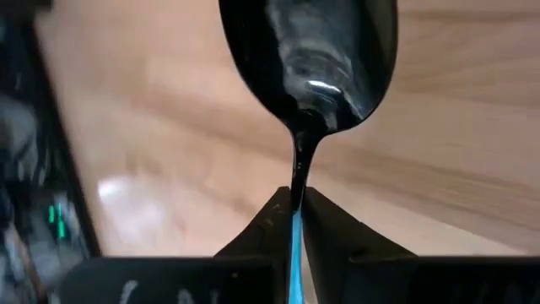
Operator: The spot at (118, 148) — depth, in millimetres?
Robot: approximately 286mm
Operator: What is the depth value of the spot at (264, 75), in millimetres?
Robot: approximately 87mm
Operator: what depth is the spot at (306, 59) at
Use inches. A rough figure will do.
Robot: approximately 3in
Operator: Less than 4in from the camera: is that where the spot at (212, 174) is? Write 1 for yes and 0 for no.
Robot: 0
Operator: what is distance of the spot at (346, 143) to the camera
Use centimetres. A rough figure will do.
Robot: approximately 12cm
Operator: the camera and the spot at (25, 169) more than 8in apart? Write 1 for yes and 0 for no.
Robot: 1
